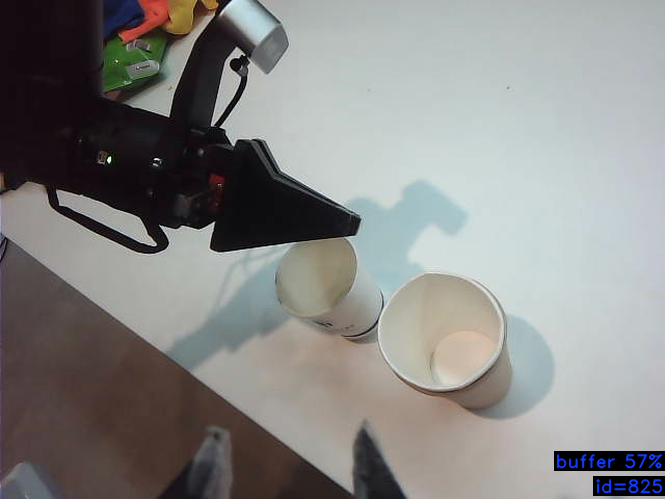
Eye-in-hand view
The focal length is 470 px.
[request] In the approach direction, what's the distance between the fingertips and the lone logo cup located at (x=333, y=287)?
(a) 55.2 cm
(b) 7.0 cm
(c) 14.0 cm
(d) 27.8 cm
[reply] d
